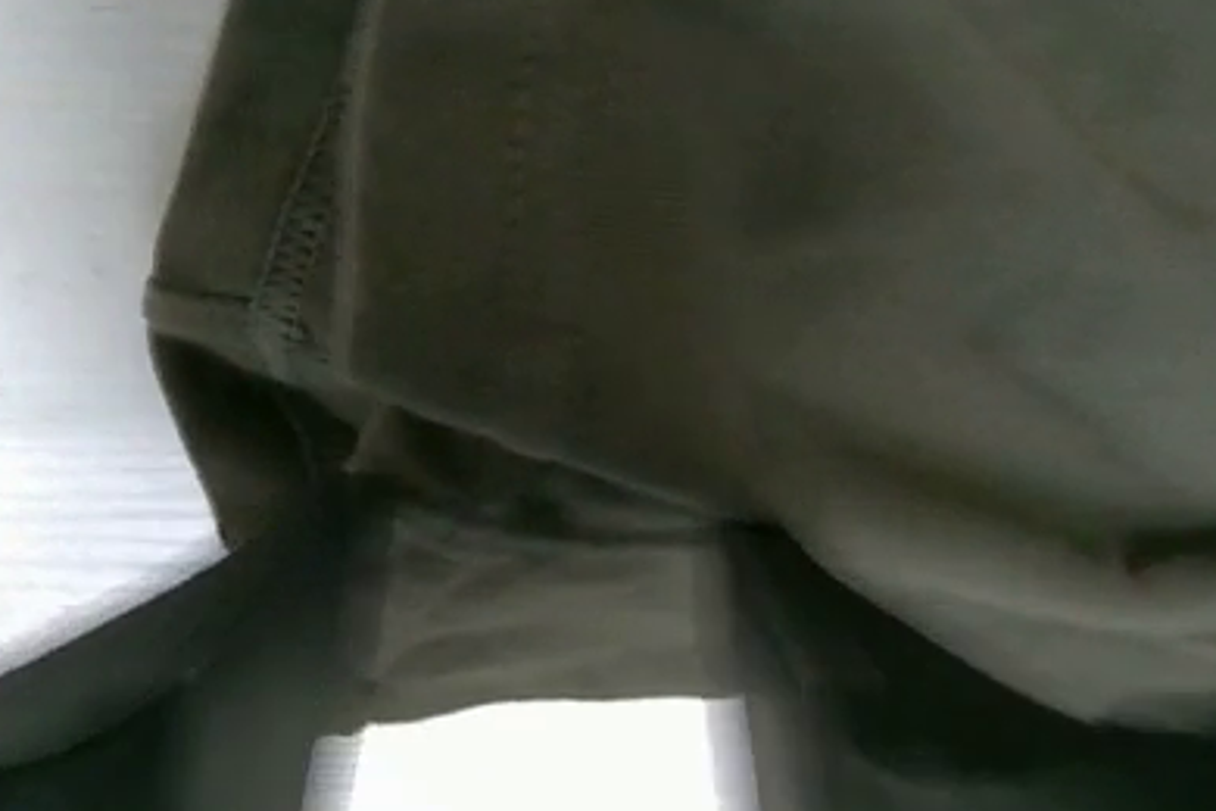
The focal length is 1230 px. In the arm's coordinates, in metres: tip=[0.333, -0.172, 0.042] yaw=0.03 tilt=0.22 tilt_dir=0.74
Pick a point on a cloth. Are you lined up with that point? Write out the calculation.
Cloth: at (1071, 216)
Spot straight below the gripper: (531, 491)
Gap right in the image ≈ 0.059 m
Gap up in the image ≈ 0.036 m
Image right, in the arm's axes = (cos(yaw), sin(yaw)) = (cos(0.03), sin(0.03)) = (1.000, 0.030)
Image up, in the arm's axes = (-sin(yaw), cos(yaw)) = (-0.030, 1.000)
Move = gap right × image right + gap up × image up = 0.059 × (1.000, 0.030) + 0.036 × (-0.030, 1.000) = (0.058, 0.038) m
Target = tip + move = (0.333, -0.172) + (0.058, 0.038) = (0.391, -0.134) m
Length of the move = √(0.058² + 0.038²) = 0.069 m
Lined up (within 0.02 m)? 0.069 ≥ 0.02, so no
